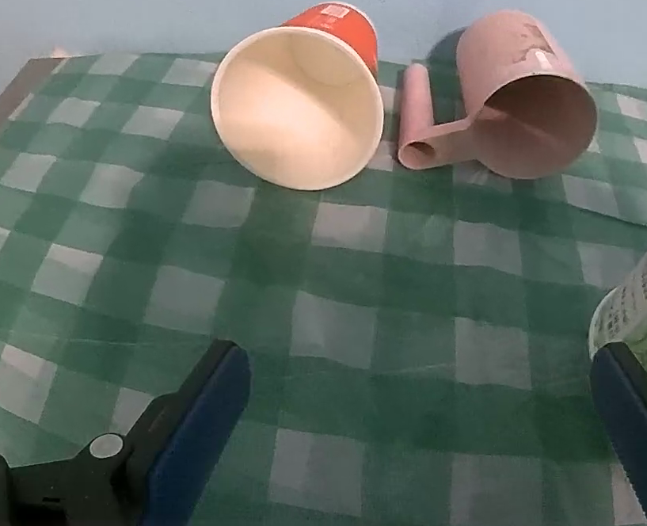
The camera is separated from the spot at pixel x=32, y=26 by 13 in.
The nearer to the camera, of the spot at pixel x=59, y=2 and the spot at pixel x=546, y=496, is the spot at pixel x=546, y=496.
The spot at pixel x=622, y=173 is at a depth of 11 in.
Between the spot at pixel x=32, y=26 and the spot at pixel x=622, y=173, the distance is 19 in.
